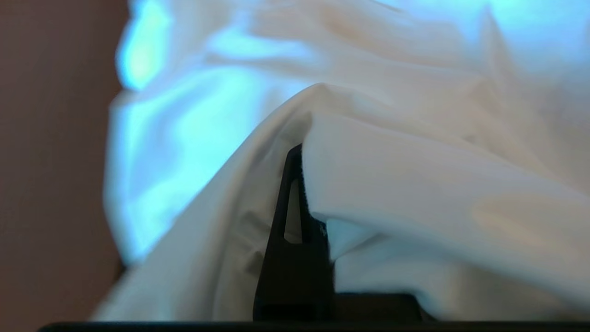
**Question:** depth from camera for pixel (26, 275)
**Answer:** 809 millimeters from the camera.

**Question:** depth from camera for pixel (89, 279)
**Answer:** 935 millimeters from the camera.

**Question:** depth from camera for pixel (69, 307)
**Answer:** 880 millimeters from the camera.

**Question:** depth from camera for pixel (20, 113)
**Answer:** 882 millimeters from the camera.

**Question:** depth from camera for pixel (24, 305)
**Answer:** 800 millimeters from the camera.

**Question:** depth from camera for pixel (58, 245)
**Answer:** 878 millimeters from the camera.

